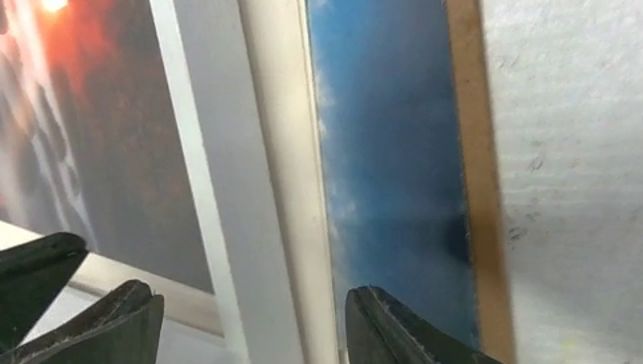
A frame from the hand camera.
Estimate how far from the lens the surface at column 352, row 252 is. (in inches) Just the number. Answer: 7
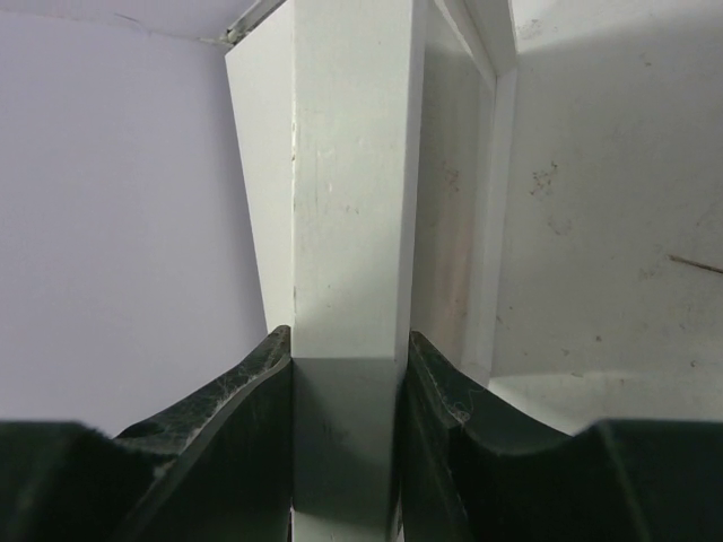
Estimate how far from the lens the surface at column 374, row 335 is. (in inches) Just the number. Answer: 4
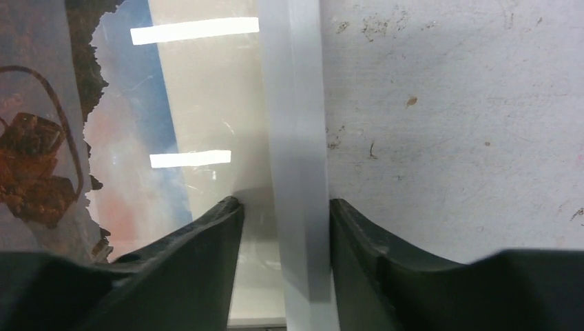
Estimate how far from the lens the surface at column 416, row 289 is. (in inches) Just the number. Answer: 2
